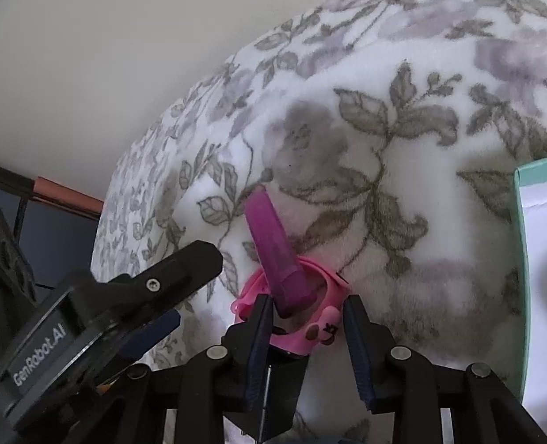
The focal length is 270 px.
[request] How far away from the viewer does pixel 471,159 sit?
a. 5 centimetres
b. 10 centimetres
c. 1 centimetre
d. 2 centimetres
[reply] b
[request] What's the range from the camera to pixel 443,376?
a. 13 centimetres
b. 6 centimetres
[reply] b
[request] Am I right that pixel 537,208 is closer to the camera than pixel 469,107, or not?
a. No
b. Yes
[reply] b
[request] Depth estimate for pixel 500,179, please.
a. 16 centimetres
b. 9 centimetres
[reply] b
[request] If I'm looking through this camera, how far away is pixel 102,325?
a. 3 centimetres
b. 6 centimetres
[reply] b
